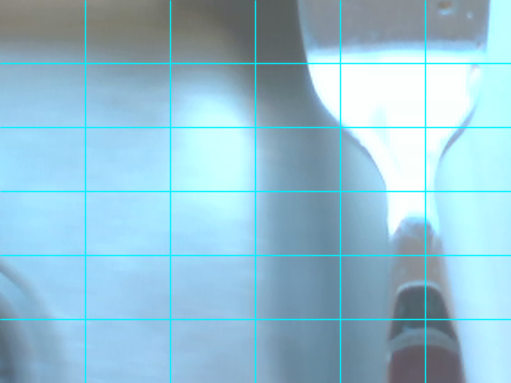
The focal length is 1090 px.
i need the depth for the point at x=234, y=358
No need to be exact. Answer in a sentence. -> From the lens, the point at x=234, y=358 is about 11 in away.
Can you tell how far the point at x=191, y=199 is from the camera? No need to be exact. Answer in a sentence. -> In camera coordinates, the point at x=191, y=199 has a depth of 11 in.
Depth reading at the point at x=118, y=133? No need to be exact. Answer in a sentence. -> The range from the camera to the point at x=118, y=133 is 11 in.
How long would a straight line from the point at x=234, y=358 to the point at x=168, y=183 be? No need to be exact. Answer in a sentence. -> The point at x=234, y=358 and the point at x=168, y=183 sit about 2 in from each other.
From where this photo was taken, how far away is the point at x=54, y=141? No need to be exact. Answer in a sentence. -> The camera is separated from the point at x=54, y=141 by 11 in.
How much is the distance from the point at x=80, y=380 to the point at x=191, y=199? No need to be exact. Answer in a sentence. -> Measured point to point, the point at x=80, y=380 and the point at x=191, y=199 are 2 in apart.
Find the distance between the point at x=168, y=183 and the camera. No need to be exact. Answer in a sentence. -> Relative to the camera, the point at x=168, y=183 sits at a depth of 11 in.
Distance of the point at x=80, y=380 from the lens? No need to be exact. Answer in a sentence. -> Measured from the camera, the point at x=80, y=380 is 11 in away.
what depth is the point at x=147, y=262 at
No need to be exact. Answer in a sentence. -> From the viewpoint of this photo, the point at x=147, y=262 is 11 in away.
